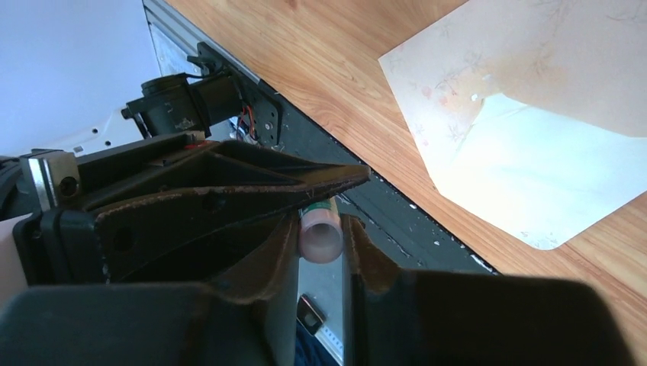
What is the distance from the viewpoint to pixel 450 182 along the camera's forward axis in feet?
0.921

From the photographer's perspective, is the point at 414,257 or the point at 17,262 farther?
the point at 414,257

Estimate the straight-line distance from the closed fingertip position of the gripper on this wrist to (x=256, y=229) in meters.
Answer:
0.023

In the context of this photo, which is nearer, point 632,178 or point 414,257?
point 632,178

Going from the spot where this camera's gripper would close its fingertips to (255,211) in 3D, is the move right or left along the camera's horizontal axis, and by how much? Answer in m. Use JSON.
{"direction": "left", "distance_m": 0.020}

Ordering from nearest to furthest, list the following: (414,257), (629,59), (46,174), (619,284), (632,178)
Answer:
(46,174) < (629,59) < (632,178) < (619,284) < (414,257)

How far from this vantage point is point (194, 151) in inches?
6.19

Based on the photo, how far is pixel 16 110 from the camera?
56.2 centimetres

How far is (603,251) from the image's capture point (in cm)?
21.6

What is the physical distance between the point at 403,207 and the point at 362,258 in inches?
10.29

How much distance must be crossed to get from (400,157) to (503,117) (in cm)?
10.6

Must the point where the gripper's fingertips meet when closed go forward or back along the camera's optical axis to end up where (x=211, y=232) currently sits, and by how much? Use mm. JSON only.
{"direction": "back", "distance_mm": 24}

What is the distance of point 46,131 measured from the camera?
61.6cm

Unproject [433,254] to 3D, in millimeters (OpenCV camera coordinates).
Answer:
(118, 76, 340)

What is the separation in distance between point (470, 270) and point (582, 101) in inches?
7.19

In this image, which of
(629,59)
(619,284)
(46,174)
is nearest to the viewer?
(46,174)

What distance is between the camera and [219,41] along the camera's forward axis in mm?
465

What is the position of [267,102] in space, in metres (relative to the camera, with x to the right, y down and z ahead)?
(-0.069, -0.103, 0.427)

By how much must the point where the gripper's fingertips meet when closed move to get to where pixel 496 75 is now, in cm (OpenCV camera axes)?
(12.1, -8.8, 6.4)

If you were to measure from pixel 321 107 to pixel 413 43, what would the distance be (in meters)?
0.140

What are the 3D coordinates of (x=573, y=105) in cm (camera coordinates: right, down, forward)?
(14.8, -4.4, 18.9)

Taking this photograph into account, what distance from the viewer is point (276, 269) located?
81mm

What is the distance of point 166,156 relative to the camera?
15.0 cm

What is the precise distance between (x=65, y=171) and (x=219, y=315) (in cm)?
9.6

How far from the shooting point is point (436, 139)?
27.1 centimetres

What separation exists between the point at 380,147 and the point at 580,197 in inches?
6.52

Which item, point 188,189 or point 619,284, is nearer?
point 188,189
